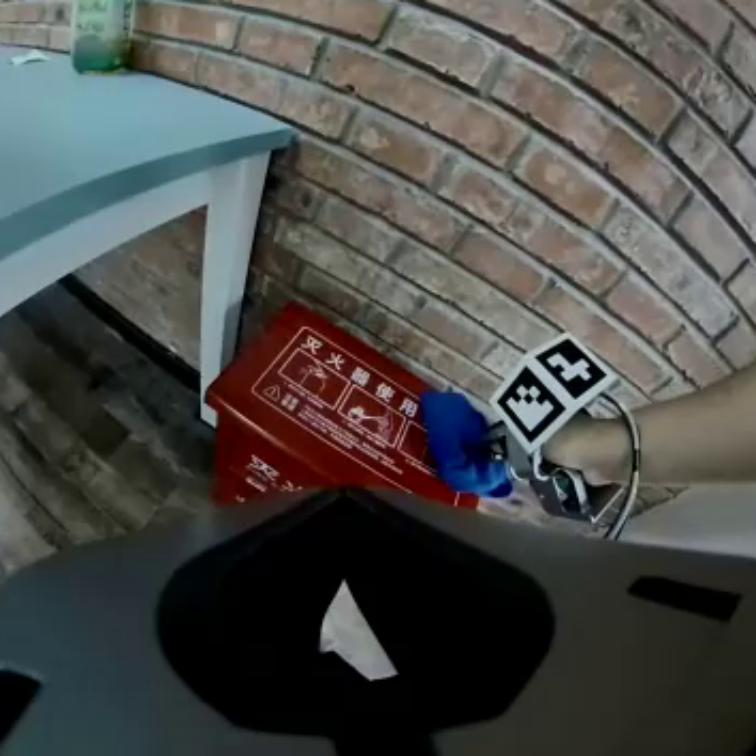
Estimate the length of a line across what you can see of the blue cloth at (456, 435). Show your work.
Real size ≈ 14.0 cm
Opposite edges: (437, 394), (484, 495)
Apparent size = sqrt((484 - 437)^2 + (495 - 394)^2) = 111 px
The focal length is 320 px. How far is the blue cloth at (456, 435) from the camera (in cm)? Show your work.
Depth = focal length * real size / apparent size = 320 * 14.0 / 111 = 40.4 cm
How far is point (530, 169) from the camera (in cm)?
29.3
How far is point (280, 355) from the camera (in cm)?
40.5
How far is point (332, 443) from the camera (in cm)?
36.0
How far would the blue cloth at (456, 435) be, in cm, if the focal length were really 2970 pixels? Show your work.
Depth = focal length * real size / apparent size = 2970 * 14.0 / 111 = 374.6 cm
